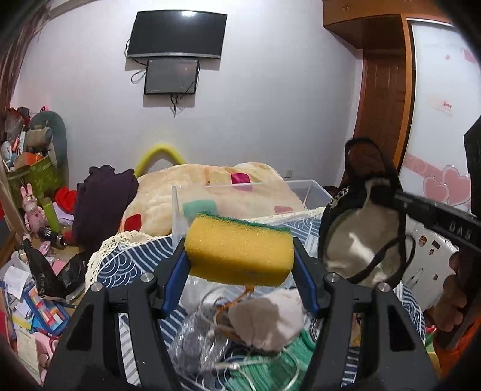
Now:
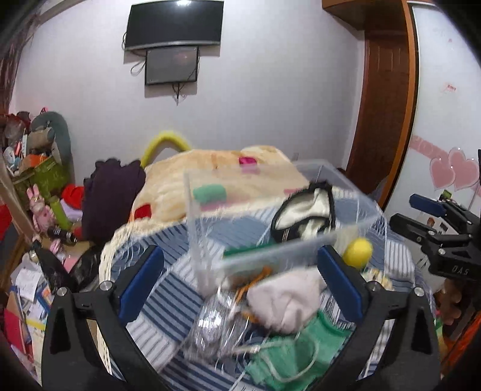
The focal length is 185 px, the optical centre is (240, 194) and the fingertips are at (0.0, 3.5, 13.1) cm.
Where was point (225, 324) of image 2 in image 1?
[206, 340]
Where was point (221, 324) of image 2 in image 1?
[202, 339]
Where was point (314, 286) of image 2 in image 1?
[297, 307]
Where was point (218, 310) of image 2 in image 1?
[199, 326]
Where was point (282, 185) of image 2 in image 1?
[273, 202]
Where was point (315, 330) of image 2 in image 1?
[298, 349]
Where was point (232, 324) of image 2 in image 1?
[213, 340]
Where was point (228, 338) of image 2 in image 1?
[208, 353]
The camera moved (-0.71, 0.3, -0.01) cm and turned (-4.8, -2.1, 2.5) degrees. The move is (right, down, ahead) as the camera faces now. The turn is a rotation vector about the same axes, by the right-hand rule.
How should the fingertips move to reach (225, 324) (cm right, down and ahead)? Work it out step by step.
Same point in image 1: (206, 340)
Lens distortion: too large to triangulate
Depth ≈ 14.1 cm
Right of the camera ≈ -1.5 cm
Down from the camera ≈ 12.2 cm
From the fingertips = (right, down, depth) - fingertips = (-1.5, 12.2, 14.1) - (0.0, 3.5, 13.1) = (-1.5, 8.7, 1.0) cm
Between the fingers? no
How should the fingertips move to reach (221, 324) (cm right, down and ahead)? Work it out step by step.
Same point in image 1: (202, 339)
Lens distortion: too large to triangulate
Depth ≈ 14.1 cm
Right of the camera ≈ -1.8 cm
Down from the camera ≈ 12.1 cm
From the fingertips = (right, down, depth) - fingertips = (-1.8, 12.1, 14.1) - (0.0, 3.5, 13.1) = (-1.8, 8.6, 1.0) cm
Between the fingers? no
